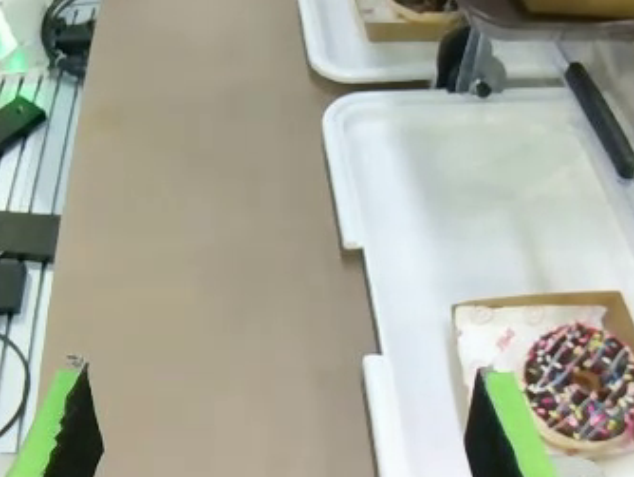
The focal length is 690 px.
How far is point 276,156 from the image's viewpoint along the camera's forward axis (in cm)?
63.3

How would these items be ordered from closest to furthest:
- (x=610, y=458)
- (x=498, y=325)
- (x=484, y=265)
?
(x=610, y=458) < (x=498, y=325) < (x=484, y=265)

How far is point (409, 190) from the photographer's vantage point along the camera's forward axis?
0.60 metres

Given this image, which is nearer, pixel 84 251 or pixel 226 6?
pixel 84 251

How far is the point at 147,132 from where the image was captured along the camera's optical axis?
650 millimetres

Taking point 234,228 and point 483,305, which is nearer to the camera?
point 483,305

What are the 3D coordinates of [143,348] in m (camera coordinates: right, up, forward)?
(-0.130, -0.084, 0.504)

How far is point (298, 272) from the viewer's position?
1.814ft

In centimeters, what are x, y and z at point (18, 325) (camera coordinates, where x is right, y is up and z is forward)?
(-31.1, -9.5, 67.4)

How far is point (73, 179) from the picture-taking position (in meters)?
0.61

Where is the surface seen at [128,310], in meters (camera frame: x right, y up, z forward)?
(-0.147, -0.058, 0.524)

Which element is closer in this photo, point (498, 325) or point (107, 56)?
point (498, 325)

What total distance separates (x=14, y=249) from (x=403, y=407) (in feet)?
1.56

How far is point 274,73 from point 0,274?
0.37m

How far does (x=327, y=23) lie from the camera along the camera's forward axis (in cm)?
74.6

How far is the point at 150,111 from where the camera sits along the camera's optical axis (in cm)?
66.8

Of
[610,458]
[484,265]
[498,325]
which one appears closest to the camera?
[610,458]

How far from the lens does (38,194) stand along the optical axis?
0.79 meters

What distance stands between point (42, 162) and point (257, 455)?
53.8 centimetres

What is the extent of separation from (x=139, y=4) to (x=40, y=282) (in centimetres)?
35.8

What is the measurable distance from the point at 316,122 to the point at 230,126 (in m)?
0.08

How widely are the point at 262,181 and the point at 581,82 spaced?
0.30 meters

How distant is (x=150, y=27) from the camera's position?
2.497 ft
